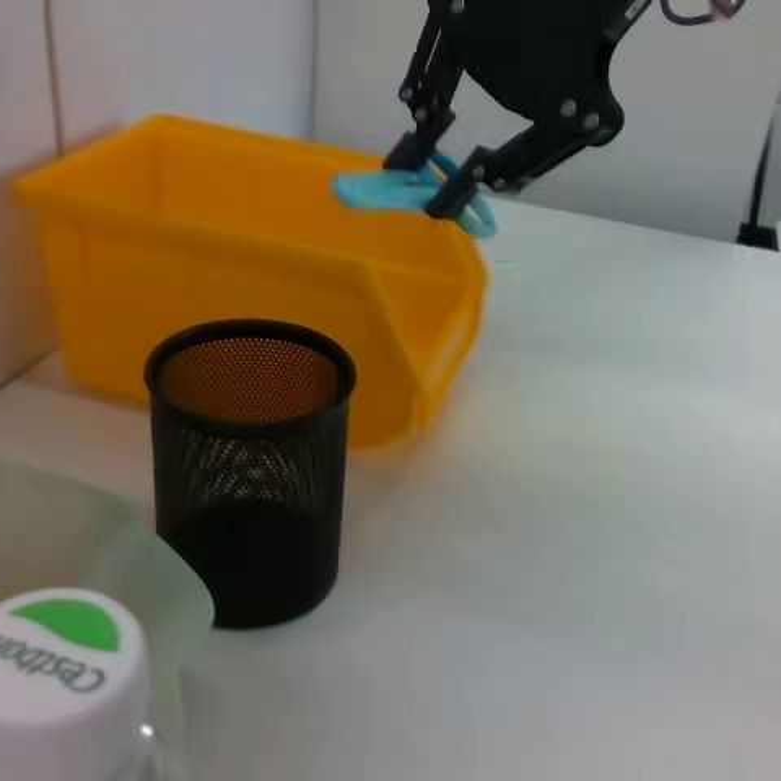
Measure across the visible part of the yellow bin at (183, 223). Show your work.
True size ≈ 24.5 cm
Edge pixels: (41, 233), (479, 324)
Size in pixels = √((479 − 41)² + (324 − 233)²) = 447 px
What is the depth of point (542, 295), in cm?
71.2
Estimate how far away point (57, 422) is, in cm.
52.9
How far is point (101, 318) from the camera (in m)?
0.522
